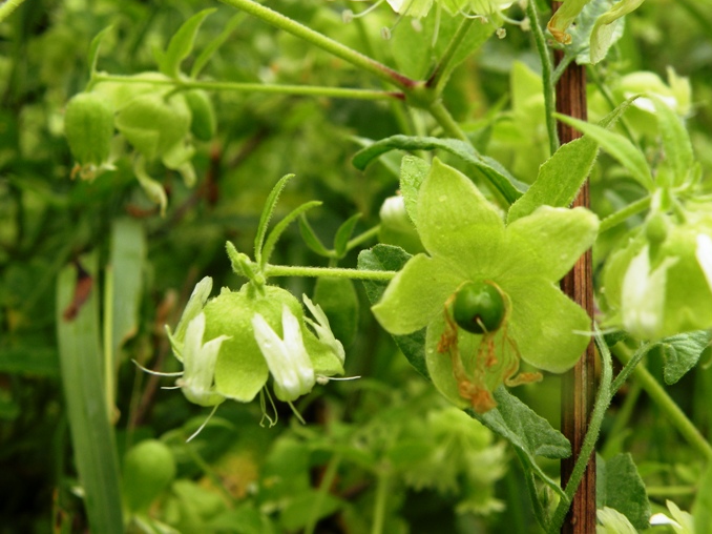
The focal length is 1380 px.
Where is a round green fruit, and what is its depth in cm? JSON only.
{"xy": [479, 307], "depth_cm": 16.1}
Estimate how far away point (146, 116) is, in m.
0.220
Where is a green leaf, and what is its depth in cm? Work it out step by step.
Position in the image: (451, 147)
Opposite edges: (369, 145), (526, 185)
Size in pixels = √((526 - 369)² + (185 - 145)²) = 162 px
Real size ≈ 2.0 cm
Distance from the camera = focal length × real size / size in pixels = 1380 × 2.0 / 162 = 17.0 cm
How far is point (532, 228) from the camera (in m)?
0.159
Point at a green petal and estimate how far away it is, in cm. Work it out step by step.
Position in the image: (459, 223)
Opposite edges: (430, 170), (489, 275)
Size in pixels = √((489 - 430)² + (275 - 170)²) = 120 px
Real size ≈ 1.4 cm
Distance from the camera = focal length × real size / size in pixels = 1380 × 1.4 / 120 = 16.1 cm
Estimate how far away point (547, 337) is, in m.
0.163
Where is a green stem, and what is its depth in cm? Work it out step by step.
Position in the image: (252, 87)
Opposite edges: (92, 77), (403, 98)
Size in pixels = √((403 - 92)² + (98 - 77)²) = 312 px
Real size ≈ 4.4 cm
Distance from the camera = focal length × real size / size in pixels = 1380 × 4.4 / 312 = 19.5 cm
